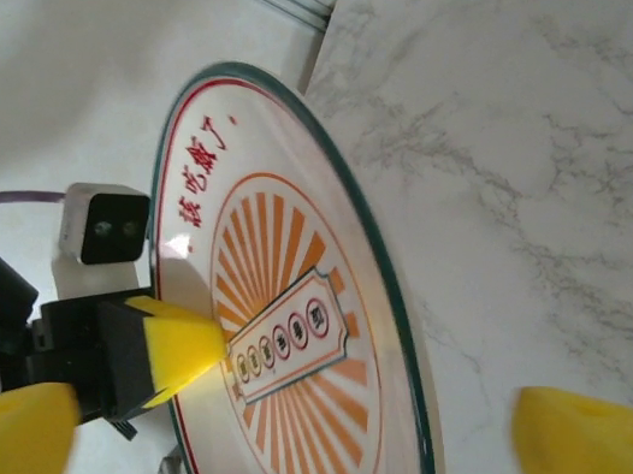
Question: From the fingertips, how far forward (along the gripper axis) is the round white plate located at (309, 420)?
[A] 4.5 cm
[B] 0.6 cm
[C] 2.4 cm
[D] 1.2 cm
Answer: [A] 4.5 cm

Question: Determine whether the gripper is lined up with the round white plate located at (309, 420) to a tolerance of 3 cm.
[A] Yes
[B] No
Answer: [B] No

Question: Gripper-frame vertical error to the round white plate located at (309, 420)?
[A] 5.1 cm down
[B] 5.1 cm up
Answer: [A] 5.1 cm down

